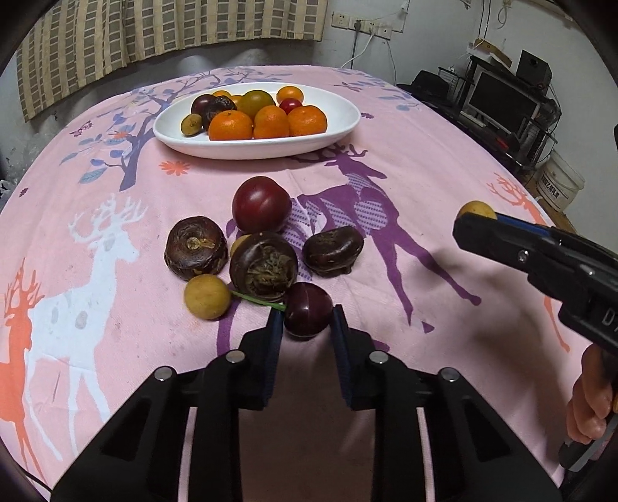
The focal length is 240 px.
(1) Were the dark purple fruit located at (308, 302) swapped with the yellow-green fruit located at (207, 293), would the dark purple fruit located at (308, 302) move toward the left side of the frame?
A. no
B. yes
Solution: B. yes
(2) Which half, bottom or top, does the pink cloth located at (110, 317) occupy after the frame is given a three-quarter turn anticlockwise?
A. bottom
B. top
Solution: B. top
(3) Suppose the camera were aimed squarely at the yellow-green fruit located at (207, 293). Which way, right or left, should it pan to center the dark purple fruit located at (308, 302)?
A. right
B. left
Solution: A. right
